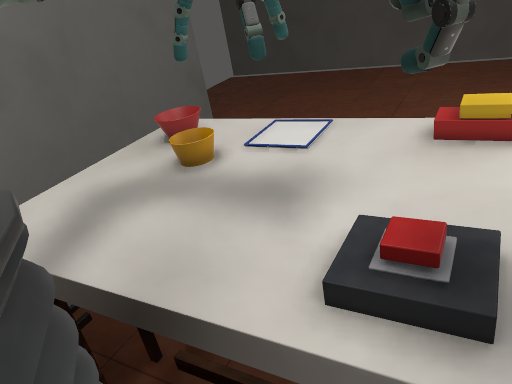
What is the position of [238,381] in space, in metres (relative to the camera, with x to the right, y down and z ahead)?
(-0.043, 0.470, 1.006)

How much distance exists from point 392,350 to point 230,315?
156 mm

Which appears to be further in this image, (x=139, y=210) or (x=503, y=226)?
(x=139, y=210)

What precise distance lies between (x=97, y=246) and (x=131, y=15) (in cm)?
181.3

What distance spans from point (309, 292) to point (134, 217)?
1.092 feet

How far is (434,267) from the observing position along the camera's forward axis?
0.360 metres

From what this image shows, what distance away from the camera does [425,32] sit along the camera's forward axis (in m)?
4.071

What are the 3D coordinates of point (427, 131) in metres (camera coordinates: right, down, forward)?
(0.310, -0.109, 0.732)

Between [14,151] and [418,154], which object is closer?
[418,154]

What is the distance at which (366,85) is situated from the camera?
3835 millimetres

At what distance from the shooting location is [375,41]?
4.336 metres

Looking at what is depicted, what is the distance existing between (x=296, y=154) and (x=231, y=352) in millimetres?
417

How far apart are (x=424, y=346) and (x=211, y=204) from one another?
374mm

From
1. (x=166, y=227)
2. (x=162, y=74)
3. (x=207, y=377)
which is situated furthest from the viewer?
(x=162, y=74)

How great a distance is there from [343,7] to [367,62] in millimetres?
634

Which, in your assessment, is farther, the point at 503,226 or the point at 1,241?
the point at 503,226

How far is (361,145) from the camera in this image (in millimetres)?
728

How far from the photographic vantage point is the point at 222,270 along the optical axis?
47.5cm

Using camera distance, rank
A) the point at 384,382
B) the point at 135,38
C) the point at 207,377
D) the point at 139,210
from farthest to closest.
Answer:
1. the point at 135,38
2. the point at 207,377
3. the point at 139,210
4. the point at 384,382

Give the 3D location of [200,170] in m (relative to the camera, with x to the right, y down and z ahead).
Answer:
(-0.103, -0.040, 0.755)

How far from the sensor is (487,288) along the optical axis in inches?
13.41

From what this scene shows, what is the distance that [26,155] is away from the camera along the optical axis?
1650 millimetres

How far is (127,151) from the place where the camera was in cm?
93.1
